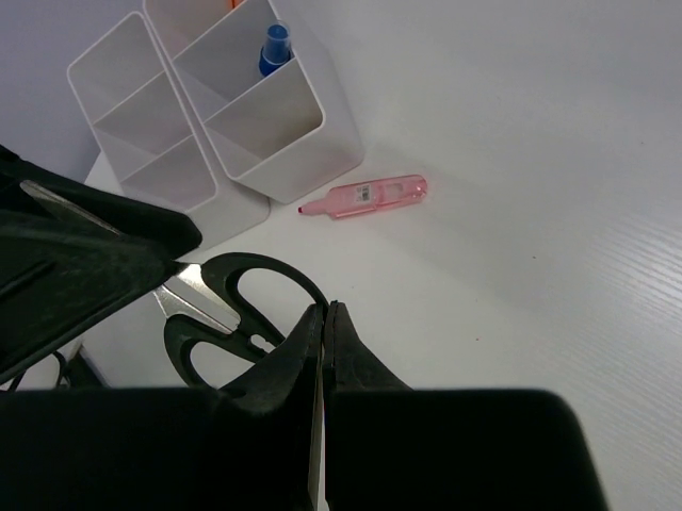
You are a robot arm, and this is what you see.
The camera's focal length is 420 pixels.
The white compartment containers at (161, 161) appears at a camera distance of 351 millimeters.
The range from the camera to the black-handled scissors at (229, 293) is 147 millimeters.
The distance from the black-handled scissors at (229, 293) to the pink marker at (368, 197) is 209 millimeters.
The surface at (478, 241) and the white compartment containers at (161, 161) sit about 264 millimeters from each other.
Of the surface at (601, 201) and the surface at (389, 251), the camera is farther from the surface at (389, 251).
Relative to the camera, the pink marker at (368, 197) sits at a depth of 338 millimeters.
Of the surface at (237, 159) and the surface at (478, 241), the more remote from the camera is the surface at (237, 159).
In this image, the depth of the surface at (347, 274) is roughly 349 millimeters.
